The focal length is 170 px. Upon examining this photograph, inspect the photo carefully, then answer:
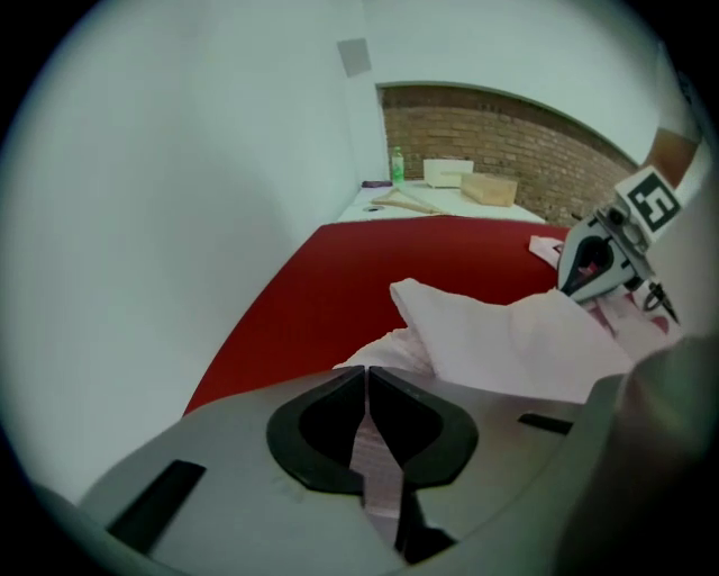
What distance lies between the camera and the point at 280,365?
13.6cm

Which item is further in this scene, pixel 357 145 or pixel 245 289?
pixel 357 145

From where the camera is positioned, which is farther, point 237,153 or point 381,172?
point 381,172

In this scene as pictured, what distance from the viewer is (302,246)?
0.32m

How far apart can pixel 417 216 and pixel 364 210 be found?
0.16 m

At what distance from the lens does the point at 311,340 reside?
0.16 meters

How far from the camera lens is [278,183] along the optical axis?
253mm

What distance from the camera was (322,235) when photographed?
1.167 ft

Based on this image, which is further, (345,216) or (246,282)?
(345,216)

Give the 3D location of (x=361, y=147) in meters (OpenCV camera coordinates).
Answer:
(-0.012, -0.785, 0.825)

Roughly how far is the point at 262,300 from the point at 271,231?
115 millimetres

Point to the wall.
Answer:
(528, 141)

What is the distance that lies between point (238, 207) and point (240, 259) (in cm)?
6.9

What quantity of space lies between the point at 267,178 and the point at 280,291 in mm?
187

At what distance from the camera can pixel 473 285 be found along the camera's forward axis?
0.598 feet

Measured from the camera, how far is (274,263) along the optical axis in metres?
0.26

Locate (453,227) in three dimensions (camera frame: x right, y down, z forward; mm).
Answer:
(185, -116, 316)

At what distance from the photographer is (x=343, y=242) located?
0.32 m
